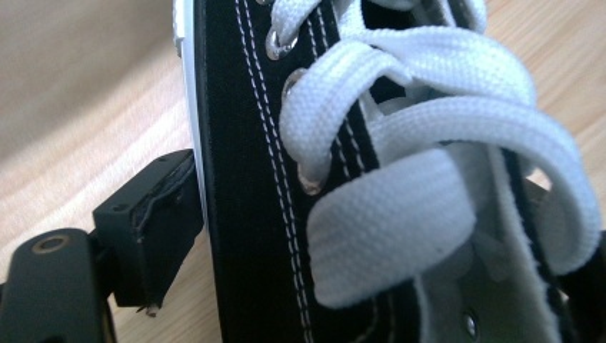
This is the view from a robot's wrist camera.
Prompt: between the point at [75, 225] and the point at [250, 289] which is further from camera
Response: The point at [75, 225].

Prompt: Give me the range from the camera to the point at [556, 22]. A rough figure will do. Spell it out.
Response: Fourteen centimetres.

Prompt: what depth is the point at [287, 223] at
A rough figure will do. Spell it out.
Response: Seven centimetres.

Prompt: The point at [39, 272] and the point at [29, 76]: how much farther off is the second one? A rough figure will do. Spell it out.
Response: Six centimetres.

